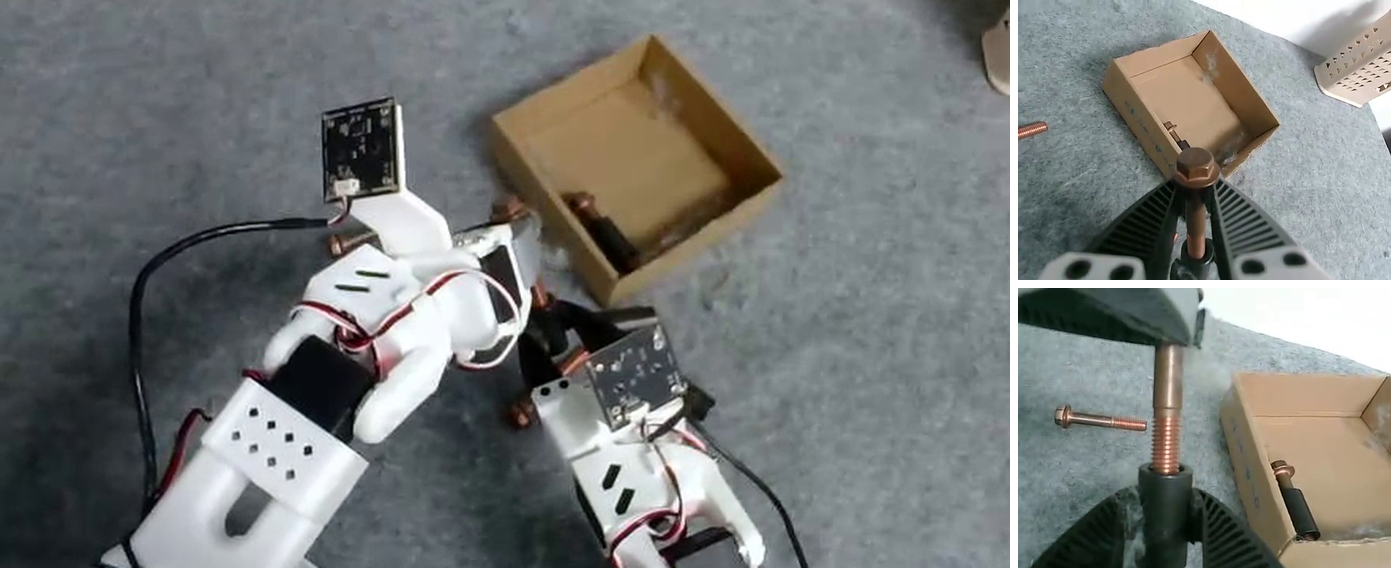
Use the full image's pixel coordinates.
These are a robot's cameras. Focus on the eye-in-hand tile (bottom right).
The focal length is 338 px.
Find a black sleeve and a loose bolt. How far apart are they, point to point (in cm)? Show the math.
Black sleeve: pixel (1165, 480), depth ≈ 10.7 cm
Loose bolt: pixel (1100, 420), depth ≈ 28.5 cm
Gap in the image plane ≈ 6.8 cm
Depth gap = 28.5 - 10.7 = 17.8 cm
Distance = sqrt(gap in the image plane^2 + depth gap^2) = sqrt(6.8^2 + 17.8^2) = 19.1 cm
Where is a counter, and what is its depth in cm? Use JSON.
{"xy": [1022, 499], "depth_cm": 23.1}
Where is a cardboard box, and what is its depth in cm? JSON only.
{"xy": [1250, 465], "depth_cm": 23.2}
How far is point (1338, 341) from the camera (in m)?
0.425
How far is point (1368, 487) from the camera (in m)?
0.273
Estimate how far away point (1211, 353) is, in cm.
40.5
